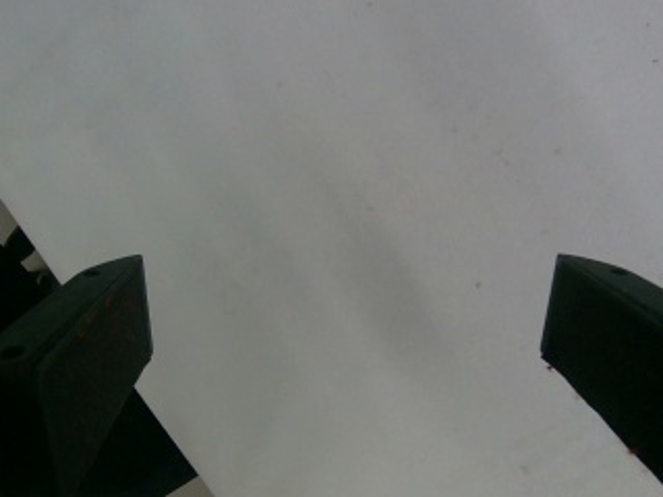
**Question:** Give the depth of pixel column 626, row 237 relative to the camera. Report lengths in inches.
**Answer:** 7.7

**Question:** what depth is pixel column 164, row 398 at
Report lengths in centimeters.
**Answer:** 21.2

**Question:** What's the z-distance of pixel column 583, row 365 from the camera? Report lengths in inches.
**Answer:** 3.4

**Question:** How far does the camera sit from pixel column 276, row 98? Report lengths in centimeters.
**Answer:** 19.2

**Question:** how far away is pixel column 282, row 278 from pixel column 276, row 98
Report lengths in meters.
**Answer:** 0.079

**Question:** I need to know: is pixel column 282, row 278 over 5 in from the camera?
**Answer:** yes

